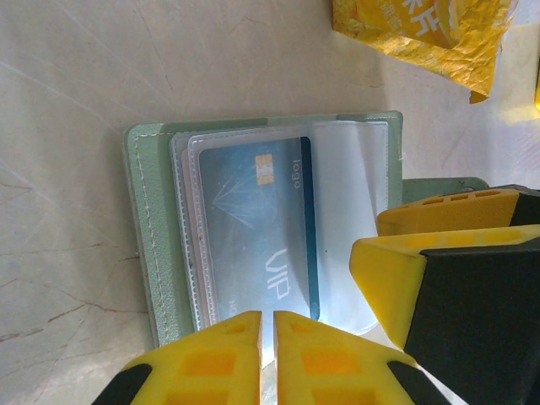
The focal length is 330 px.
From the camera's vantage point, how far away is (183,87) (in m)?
0.111

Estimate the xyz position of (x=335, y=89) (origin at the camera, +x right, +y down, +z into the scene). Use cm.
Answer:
(3.5, -5.7, 16.3)

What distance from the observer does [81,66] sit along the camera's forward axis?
3.56 inches

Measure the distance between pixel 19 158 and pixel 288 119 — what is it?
97mm

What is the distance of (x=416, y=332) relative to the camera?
0.346 ft

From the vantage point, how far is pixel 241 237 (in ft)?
0.390

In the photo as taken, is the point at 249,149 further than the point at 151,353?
Yes

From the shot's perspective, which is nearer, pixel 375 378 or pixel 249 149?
pixel 375 378

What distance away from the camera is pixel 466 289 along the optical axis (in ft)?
0.310

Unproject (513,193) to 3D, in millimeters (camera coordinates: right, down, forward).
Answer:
(106, -4, 141)

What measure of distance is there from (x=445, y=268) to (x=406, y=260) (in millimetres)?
11

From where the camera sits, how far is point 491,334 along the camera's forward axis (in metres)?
0.092

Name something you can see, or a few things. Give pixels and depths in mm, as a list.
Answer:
- blue credit card (254, 229): 122 mm
- snack packet (422, 35): 119 mm

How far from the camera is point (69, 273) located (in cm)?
9.3

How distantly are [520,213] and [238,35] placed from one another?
13.7cm

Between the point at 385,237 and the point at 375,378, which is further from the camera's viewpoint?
the point at 385,237

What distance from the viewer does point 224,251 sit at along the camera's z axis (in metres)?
0.114

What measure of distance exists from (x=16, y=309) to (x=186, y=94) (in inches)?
3.14
